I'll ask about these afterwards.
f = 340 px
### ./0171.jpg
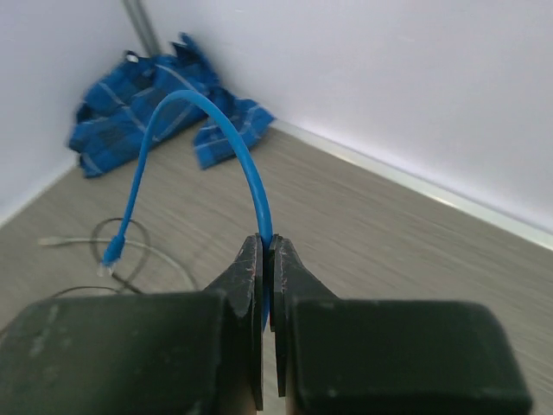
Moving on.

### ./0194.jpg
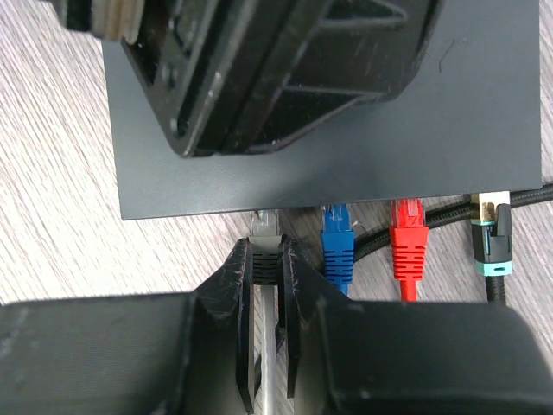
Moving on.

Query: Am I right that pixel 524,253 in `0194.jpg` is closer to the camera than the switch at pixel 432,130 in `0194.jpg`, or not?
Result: no
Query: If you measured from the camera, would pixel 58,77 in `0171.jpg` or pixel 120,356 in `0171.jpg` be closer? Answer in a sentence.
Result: Comparing how far pixel 58,77 in `0171.jpg` and pixel 120,356 in `0171.jpg` are from the camera, the nearer is pixel 120,356 in `0171.jpg`.
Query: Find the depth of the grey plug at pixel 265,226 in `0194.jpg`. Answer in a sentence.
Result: The depth of the grey plug at pixel 265,226 in `0194.jpg` is 5.3 inches.
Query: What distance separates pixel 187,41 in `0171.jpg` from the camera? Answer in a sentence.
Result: Pixel 187,41 in `0171.jpg` is at a depth of 22.7 inches.
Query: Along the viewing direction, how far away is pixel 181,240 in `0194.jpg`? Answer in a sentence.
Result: Along the camera's viewing axis, pixel 181,240 in `0194.jpg` is 6.2 inches out.
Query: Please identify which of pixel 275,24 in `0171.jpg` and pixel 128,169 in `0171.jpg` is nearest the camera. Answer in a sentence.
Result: Between pixel 275,24 in `0171.jpg` and pixel 128,169 in `0171.jpg`, the one that comes first in depth is pixel 275,24 in `0171.jpg`.
